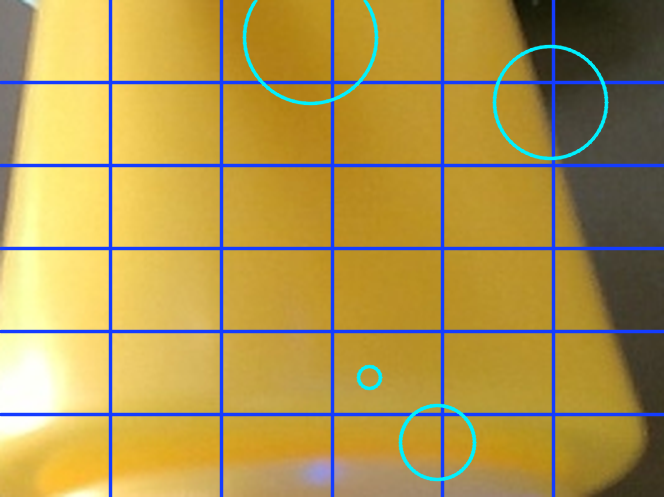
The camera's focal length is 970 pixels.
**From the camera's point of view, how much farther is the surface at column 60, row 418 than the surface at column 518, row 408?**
7.5cm.

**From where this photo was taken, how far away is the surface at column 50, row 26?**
15.8cm.

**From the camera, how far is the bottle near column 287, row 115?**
6.6cm.

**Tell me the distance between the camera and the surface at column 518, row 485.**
6.7cm.

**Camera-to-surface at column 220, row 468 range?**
6.4cm.

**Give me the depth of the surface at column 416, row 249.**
6.4cm.

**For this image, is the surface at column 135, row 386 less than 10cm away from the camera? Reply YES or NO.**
YES.

